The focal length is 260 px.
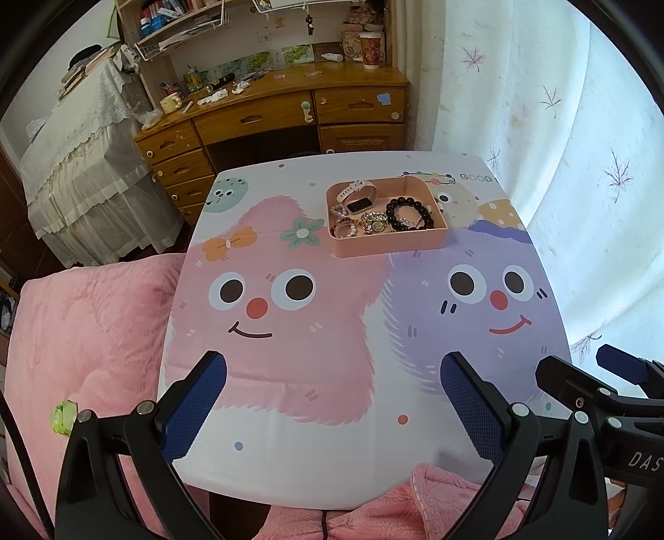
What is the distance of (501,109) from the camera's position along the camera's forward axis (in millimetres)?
359

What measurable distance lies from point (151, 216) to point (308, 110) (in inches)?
39.06

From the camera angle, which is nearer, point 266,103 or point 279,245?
point 279,245

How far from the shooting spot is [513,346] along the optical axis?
0.972 ft

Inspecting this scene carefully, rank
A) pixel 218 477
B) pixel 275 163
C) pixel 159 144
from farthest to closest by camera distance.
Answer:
pixel 159 144 > pixel 275 163 > pixel 218 477

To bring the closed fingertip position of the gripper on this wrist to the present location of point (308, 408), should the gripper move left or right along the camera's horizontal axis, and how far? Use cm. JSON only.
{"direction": "left", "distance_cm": 2.8}

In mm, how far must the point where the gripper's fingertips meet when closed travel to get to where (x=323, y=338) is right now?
213

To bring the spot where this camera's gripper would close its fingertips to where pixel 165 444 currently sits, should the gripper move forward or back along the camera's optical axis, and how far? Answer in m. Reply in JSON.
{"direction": "back", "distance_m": 0.075}

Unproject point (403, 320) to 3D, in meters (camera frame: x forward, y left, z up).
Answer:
(0.339, -0.100, -0.054)

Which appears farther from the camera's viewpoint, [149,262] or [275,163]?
[149,262]

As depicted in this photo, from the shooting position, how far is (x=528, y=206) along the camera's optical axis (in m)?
0.37

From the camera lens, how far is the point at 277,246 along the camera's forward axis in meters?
0.43

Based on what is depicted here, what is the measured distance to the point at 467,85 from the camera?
15.90 inches

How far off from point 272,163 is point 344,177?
7.57 inches

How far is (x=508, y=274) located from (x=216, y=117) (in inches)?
42.09

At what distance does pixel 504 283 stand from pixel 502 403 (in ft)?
1.18

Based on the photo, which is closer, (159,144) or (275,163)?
(275,163)

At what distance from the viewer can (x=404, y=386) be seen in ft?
0.97

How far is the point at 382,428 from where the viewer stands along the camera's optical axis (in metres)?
0.27

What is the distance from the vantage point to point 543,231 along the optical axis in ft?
1.10

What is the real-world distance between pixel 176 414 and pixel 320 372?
0.867 ft

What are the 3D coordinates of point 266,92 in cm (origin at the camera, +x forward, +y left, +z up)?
(71.5, 23.2, 67.9)

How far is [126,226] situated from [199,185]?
0.57 metres

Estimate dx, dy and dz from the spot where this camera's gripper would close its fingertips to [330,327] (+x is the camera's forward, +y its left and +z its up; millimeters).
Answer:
(216, 0, -28)

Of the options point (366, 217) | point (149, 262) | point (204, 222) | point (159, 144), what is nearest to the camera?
point (366, 217)

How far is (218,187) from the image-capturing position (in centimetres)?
53.9

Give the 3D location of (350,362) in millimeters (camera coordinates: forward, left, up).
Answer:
(319, -25, -104)
